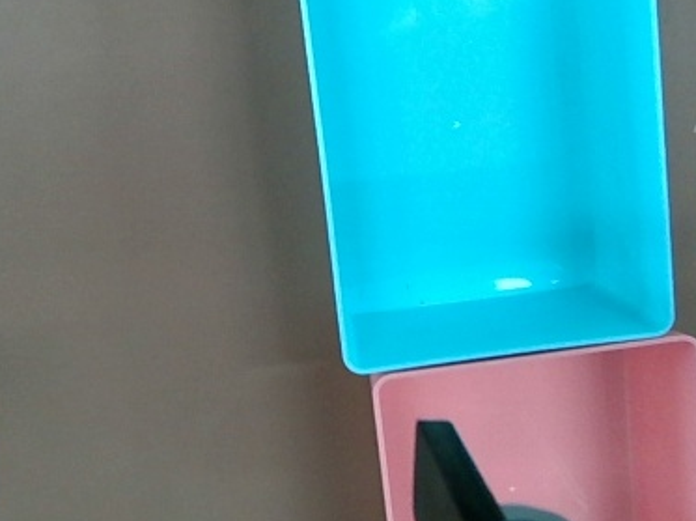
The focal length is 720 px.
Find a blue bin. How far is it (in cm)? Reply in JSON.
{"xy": [482, 30], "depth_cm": 58.1}
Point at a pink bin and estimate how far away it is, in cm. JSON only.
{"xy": [590, 436], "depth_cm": 61.8}
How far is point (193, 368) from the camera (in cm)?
61.8
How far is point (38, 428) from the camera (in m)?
0.626
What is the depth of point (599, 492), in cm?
62.5
